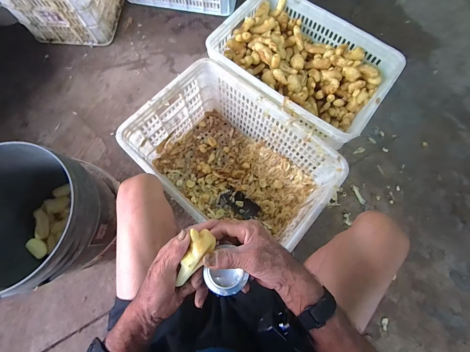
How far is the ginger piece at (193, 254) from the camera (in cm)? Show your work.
Edges: (195, 229), (178, 287)
Actual size ≈ 8.3 cm
Size in pixels = √((195 - 178)² + (287 - 229)²) = 60 px
Focal length ≈ 240 px
Depth = focal length · actual size / size in pixels = 240 · 8.3 / 60 = 33.2 cm
